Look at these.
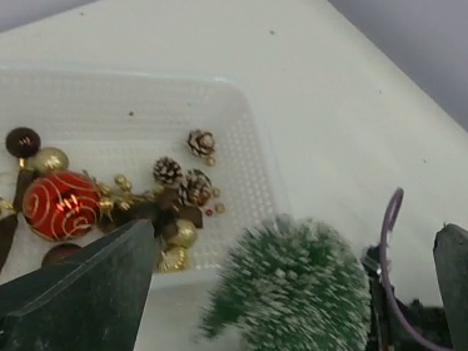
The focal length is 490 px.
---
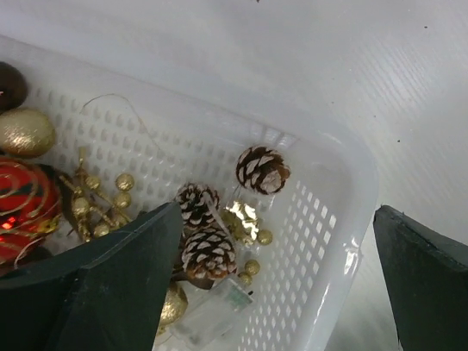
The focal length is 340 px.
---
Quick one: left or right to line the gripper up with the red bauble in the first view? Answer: Left.
